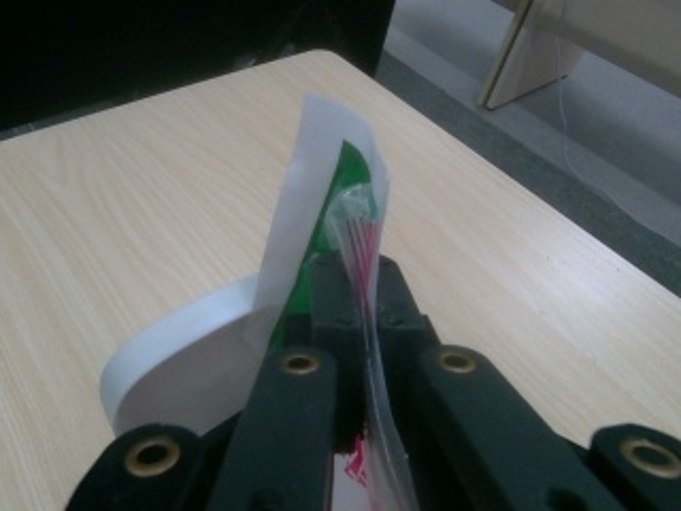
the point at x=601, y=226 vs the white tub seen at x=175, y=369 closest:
white tub seen at x=175, y=369
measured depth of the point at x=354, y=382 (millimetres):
79
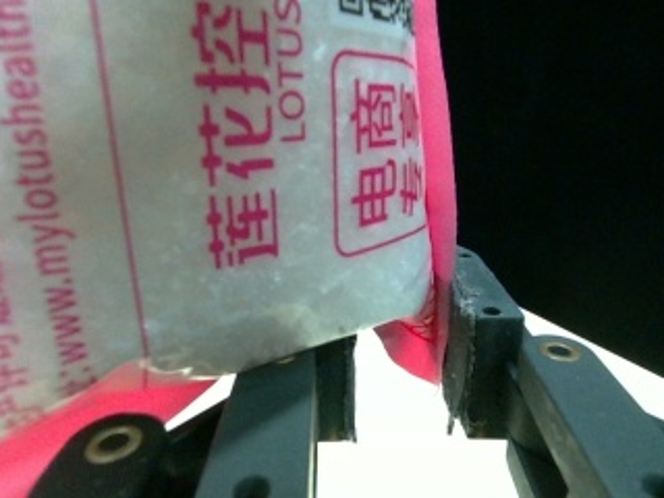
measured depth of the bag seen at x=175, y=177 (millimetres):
62
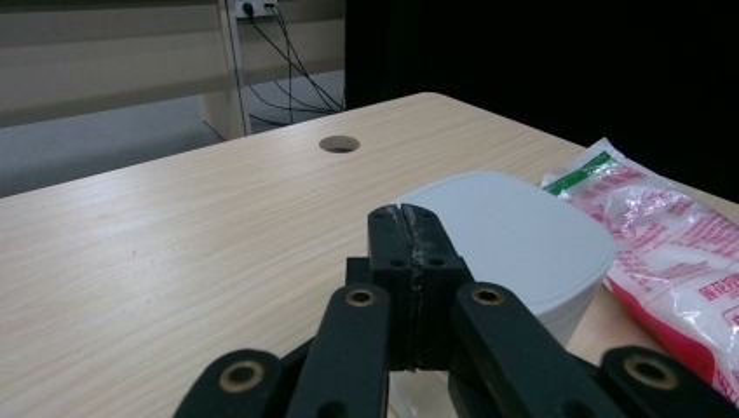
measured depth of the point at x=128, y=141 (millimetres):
1937
